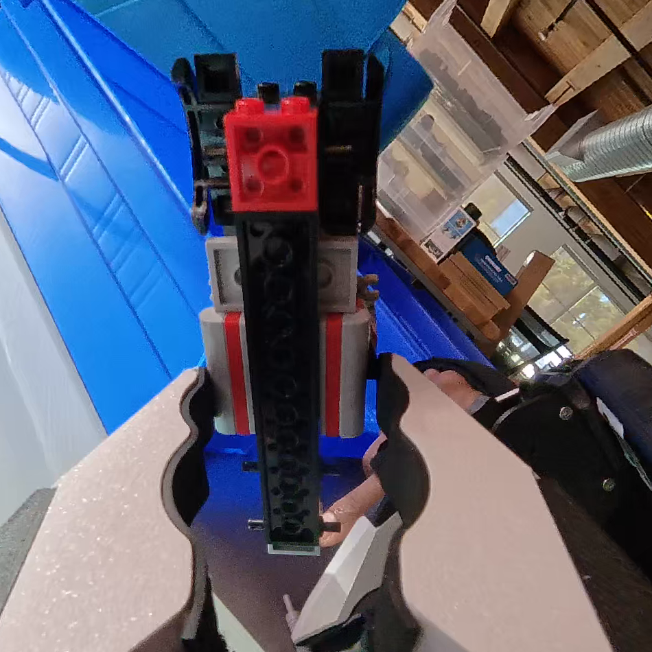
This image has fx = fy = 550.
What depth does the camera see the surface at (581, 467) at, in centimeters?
It's 23.5 centimeters away.
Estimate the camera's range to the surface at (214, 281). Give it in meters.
Roughly 0.124 meters.
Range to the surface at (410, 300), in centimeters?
Looks like 65.8 centimeters.
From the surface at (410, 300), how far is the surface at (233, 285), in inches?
~21.5 inches
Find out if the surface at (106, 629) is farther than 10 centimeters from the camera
no
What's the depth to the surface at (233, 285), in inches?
The camera is 4.9 inches from the surface at (233, 285).
